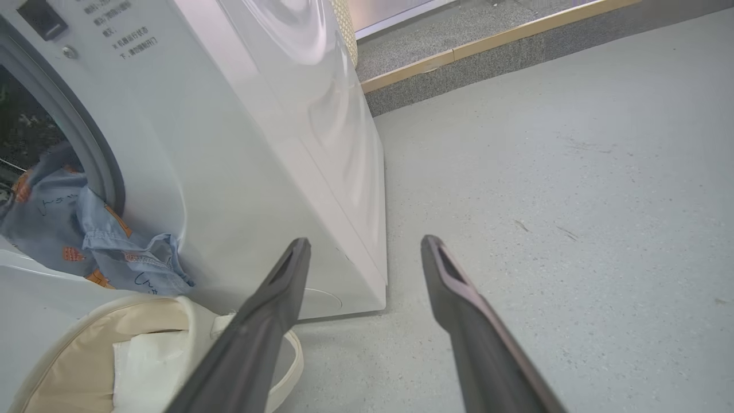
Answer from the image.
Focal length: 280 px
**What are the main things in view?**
Washing machine, basket, gripper fingers, floor

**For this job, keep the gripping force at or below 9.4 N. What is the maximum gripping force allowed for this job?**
9.4 N

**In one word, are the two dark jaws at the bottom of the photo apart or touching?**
Apart

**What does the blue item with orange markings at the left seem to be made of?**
It seems to be made of soft fabric.

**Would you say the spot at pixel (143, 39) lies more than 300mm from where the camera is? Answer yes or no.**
No

